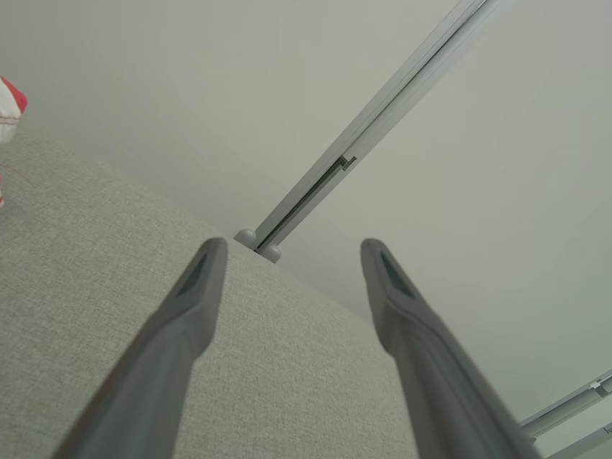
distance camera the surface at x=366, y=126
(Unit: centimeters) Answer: I'd say 66.1 cm.
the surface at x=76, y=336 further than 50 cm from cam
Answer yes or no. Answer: no
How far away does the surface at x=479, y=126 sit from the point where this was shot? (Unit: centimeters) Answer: 66.7 cm or so.
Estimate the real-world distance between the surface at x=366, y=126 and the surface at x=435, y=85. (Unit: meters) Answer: Roughly 0.140 m.
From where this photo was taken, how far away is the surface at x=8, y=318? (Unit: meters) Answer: 0.196 m from the camera.
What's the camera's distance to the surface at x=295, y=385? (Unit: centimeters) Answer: About 31.5 cm from the camera.
